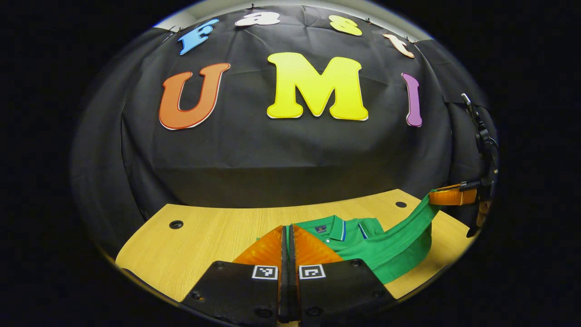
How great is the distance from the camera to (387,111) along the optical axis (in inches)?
15.68

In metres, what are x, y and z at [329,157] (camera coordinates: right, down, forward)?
(0.127, -0.033, 0.441)

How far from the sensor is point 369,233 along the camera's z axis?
29.2 centimetres

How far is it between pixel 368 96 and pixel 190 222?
746 millimetres

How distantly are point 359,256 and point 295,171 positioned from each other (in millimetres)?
323

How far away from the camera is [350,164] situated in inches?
17.88

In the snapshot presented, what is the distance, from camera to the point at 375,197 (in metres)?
0.502

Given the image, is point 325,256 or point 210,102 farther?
point 210,102

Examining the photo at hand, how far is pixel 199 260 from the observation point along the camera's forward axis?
207 mm

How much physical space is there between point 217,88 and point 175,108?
178 mm

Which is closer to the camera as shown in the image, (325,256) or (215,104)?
(325,256)

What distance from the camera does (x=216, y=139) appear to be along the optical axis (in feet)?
1.287

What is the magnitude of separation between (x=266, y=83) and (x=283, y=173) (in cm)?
32.9

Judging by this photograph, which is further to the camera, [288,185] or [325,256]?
[288,185]

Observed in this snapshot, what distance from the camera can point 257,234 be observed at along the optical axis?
33.0 cm

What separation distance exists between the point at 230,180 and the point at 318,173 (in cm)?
28.0

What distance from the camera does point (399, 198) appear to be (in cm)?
46.1

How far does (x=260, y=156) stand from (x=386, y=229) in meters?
0.443

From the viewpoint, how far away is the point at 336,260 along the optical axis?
0.077 m

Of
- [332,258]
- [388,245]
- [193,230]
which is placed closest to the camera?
[332,258]

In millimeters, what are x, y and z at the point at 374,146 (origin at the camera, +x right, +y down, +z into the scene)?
(292, -81, 429)

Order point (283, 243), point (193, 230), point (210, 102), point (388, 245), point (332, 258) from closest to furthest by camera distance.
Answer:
point (332, 258), point (283, 243), point (388, 245), point (193, 230), point (210, 102)

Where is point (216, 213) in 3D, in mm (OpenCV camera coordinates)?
(-237, 173, 410)
